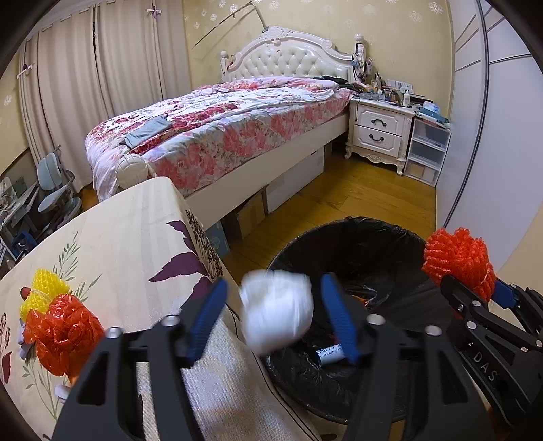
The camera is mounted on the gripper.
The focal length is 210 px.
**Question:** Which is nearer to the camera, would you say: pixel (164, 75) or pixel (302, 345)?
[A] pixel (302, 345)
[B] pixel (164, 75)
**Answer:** A

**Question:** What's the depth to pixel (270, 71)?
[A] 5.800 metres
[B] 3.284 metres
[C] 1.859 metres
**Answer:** C

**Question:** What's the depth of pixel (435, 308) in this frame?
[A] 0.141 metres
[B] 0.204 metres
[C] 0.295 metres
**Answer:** B

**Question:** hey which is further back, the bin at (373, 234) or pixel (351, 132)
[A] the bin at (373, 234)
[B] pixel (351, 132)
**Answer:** B

